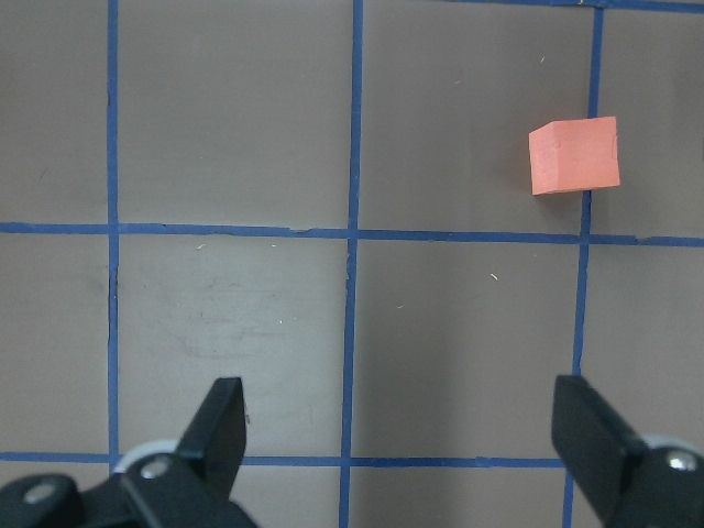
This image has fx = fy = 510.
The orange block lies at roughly 46.1 centimeters from the camera.
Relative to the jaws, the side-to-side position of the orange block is 17.2 centimeters to the right.
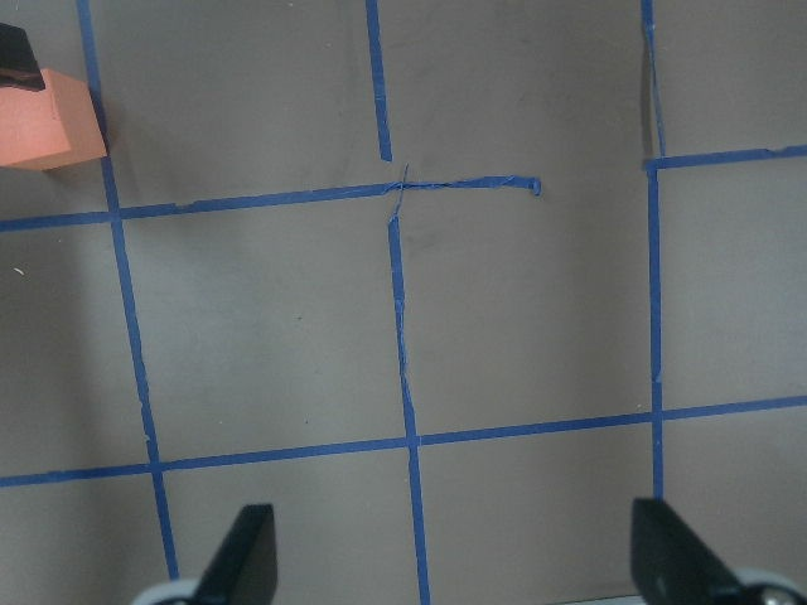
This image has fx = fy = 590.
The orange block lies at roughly 44.7 centimeters from the camera.
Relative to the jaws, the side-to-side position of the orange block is 28.9 centimeters to the left.
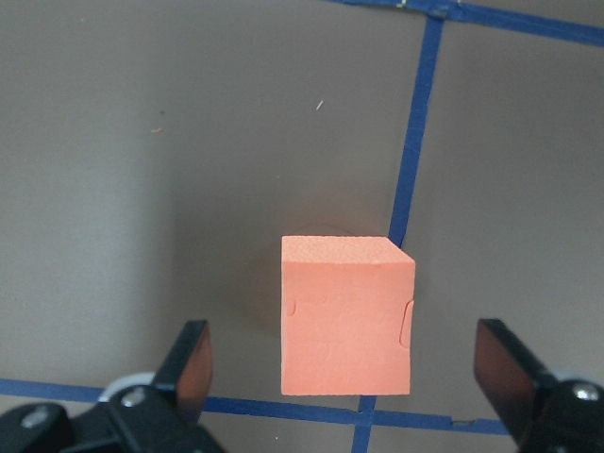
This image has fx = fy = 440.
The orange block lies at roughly 19.6 centimeters from the camera.
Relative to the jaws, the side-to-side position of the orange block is 0.4 centimeters to the right.
